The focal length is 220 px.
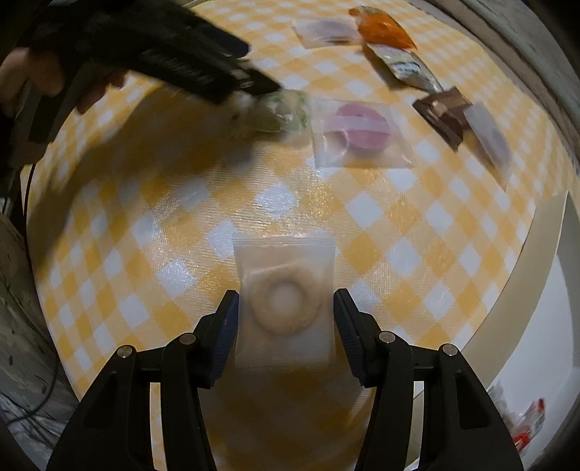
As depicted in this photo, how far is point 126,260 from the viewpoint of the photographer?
12.8 cm

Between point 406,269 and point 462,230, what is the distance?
0.191 ft

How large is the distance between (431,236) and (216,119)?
0.570 feet

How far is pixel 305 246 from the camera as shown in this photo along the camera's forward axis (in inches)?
5.00

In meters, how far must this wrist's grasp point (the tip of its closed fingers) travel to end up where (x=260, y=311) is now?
0.02

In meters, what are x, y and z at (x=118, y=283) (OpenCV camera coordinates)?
(-0.121, 0.032, 0.125)

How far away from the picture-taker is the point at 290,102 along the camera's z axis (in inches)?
5.63

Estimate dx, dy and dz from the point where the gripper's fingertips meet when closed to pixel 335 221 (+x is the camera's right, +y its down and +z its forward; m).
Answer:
(0.029, -0.047, 0.001)

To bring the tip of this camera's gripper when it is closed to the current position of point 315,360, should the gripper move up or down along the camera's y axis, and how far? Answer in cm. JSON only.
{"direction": "down", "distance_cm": 3.4}

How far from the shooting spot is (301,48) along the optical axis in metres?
0.16

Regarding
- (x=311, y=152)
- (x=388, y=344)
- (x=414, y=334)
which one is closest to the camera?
(x=388, y=344)

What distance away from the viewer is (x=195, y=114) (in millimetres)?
148

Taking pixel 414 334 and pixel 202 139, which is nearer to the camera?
pixel 414 334

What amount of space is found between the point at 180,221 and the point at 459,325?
7.88 inches

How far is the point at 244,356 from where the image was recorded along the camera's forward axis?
115 millimetres

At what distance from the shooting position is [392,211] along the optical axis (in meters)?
0.13

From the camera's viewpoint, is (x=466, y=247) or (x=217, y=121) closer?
(x=466, y=247)

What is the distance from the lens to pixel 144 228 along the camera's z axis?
0.13m

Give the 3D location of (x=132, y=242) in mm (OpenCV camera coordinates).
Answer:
(-108, 3, 130)

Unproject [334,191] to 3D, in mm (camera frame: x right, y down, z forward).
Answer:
(30, -30, 133)

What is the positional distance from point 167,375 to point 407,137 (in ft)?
0.65

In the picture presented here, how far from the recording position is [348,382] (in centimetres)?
10.8

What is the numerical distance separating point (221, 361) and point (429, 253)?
13.1cm

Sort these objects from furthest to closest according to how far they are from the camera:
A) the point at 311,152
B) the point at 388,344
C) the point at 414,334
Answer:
the point at 311,152
the point at 414,334
the point at 388,344

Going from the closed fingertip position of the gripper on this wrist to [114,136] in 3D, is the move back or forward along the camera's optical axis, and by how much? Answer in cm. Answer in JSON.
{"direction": "forward", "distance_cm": 2.1}

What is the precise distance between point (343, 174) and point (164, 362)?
0.449 feet

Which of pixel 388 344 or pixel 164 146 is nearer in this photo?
pixel 388 344
